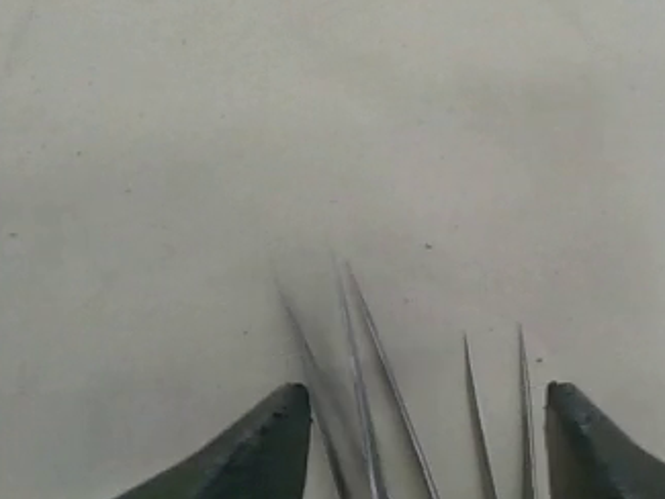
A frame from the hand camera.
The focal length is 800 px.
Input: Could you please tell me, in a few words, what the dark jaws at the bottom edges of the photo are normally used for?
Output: Gripping and holding objects
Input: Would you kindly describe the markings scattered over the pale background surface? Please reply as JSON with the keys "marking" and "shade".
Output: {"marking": "small specks", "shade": "dark"}
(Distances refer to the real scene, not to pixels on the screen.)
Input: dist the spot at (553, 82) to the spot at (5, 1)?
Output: 5 inches
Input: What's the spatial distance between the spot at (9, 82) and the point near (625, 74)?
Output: 6 inches
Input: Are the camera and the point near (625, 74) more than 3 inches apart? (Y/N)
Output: Y
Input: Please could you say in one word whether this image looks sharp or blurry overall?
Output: Blurry
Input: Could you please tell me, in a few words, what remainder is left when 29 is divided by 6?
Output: A remainder of 5
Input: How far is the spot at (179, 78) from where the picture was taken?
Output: 8 inches
